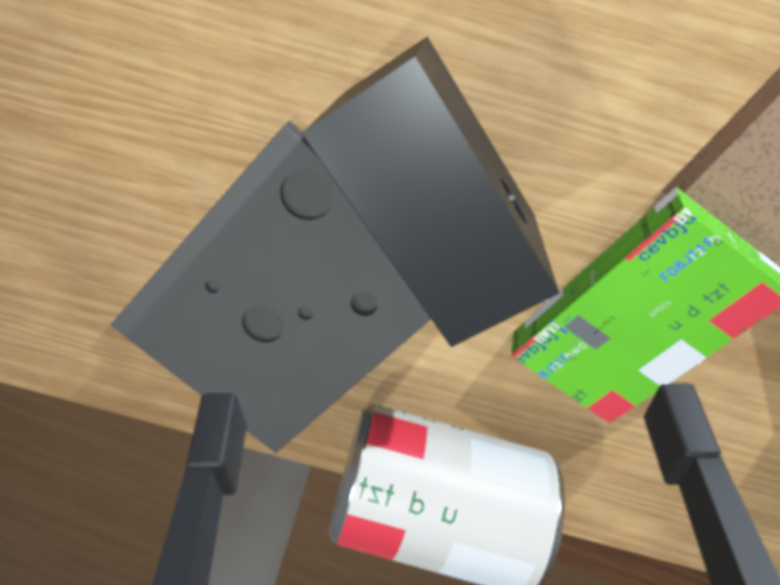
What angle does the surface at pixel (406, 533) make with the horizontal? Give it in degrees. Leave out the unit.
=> 7
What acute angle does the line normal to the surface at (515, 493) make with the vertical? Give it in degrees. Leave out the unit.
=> 59
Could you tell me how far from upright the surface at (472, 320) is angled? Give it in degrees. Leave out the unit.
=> 90
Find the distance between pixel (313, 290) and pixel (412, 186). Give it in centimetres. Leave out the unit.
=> 13
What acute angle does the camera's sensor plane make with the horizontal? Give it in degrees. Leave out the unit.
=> 27
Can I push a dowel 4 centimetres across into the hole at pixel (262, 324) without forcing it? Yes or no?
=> no
